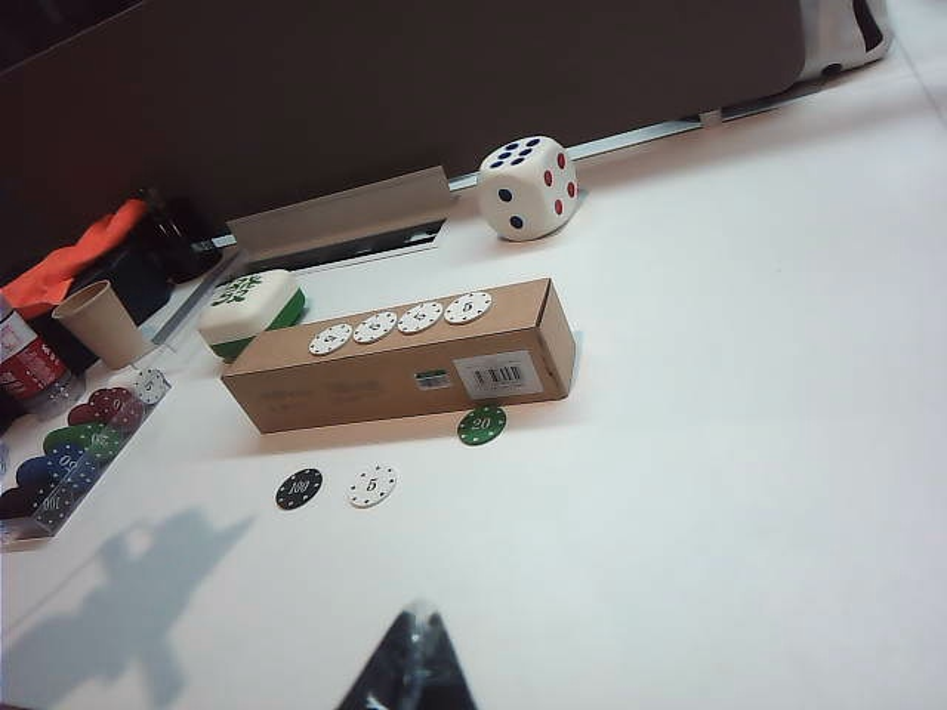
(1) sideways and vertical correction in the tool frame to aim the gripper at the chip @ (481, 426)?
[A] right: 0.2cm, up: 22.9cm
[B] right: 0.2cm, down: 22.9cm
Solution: B
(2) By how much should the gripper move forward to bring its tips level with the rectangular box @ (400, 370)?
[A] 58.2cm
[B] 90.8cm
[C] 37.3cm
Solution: C
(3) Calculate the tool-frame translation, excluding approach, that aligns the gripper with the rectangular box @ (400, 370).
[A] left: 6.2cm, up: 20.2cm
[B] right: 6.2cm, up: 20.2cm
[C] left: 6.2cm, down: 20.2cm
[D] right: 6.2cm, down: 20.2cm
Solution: C
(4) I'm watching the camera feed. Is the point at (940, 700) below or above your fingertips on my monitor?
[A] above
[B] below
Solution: B
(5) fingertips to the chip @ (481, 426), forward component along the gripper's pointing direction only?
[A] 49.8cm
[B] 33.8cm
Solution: B
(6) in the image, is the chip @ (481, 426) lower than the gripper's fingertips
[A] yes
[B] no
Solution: B
